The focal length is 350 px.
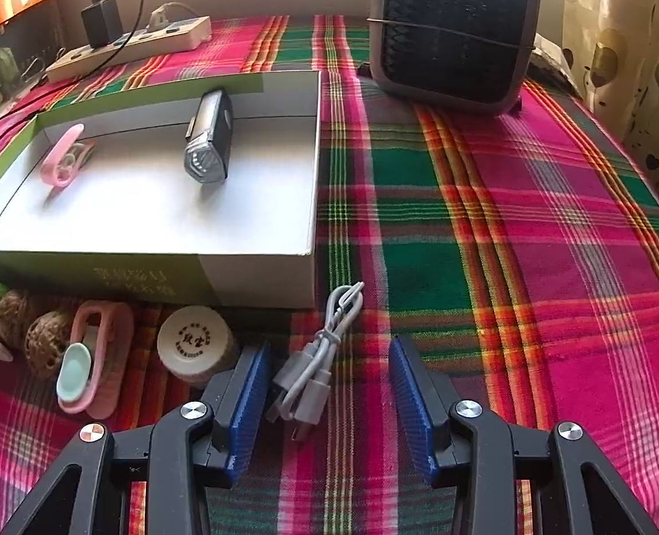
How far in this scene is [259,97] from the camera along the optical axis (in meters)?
0.207

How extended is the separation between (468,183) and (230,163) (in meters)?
0.138

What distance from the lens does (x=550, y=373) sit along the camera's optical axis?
121 mm

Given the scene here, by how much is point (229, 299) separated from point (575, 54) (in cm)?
50.8

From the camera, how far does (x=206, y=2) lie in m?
0.414

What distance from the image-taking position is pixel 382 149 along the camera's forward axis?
203mm

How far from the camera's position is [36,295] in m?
0.118

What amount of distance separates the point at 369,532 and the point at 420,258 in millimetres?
115

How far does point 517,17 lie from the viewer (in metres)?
0.158

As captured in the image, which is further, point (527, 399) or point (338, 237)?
point (338, 237)

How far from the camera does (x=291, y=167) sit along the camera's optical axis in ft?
0.617

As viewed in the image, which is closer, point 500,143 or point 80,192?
point 80,192

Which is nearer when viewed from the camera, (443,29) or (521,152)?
(443,29)

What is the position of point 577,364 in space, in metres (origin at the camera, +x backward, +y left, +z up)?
(-0.122, -0.108, -0.044)

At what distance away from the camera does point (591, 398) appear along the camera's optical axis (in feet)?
0.368

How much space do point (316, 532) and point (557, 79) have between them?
463mm

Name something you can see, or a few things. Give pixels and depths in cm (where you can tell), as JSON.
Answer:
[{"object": "round cream lid", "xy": [196, 346], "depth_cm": 11.1}, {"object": "dark fan", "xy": [455, 24], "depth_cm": 17.8}, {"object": "coiled grey cable", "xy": [324, 352]}]

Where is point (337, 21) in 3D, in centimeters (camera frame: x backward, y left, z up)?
(-39.0, -1.2, 33.1)
